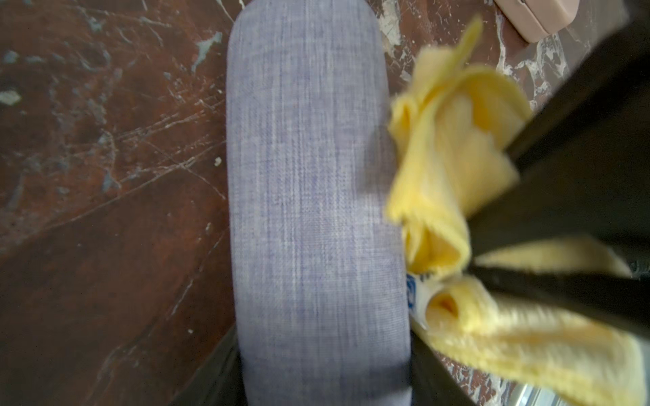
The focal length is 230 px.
> Taking depth into account, what's the distance between the lavender-grey fabric eyeglass case near [316, 176] and the spot at [319, 164]? A rough figure will do.
3 mm.
> i need the depth for the lavender-grey fabric eyeglass case near [316, 176]
A rough figure will do.
69 mm.
> Camera-to-spot at [216, 231] range? A rough figure will do.
98 mm.
